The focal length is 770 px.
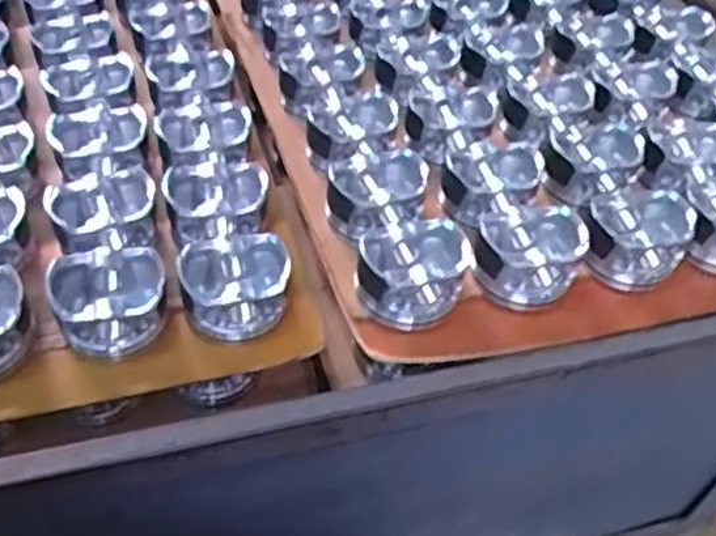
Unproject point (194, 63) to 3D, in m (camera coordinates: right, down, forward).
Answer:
(-0.160, -0.200, 0.750)

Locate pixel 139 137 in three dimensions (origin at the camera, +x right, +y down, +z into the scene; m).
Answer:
(-0.185, -0.110, 0.648)

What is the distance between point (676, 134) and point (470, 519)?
16.60 inches

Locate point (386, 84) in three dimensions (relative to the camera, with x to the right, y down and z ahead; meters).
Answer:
(0.028, -0.183, 0.773)

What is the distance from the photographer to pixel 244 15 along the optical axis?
0.863 m

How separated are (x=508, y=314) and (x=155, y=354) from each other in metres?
0.277

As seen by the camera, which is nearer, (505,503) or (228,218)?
(228,218)

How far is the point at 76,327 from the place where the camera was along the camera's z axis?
0.539m

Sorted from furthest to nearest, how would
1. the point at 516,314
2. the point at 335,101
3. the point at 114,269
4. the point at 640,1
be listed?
the point at 640,1
the point at 335,101
the point at 516,314
the point at 114,269

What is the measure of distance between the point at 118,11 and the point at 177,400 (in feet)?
1.517

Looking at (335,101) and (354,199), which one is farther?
(335,101)

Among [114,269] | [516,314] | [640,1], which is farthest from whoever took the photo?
[640,1]

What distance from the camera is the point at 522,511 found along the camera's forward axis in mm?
821

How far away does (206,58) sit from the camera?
0.759 m

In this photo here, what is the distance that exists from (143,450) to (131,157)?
27.1 cm

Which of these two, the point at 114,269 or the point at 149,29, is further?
the point at 149,29

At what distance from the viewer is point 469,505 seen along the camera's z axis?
76.1cm

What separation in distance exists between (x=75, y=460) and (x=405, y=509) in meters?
0.345

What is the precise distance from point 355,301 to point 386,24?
0.366m

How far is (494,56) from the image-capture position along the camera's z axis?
79.9 centimetres

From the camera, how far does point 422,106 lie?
71.9 cm

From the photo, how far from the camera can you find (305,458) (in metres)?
0.562

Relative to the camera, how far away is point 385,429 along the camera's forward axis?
56.3 cm
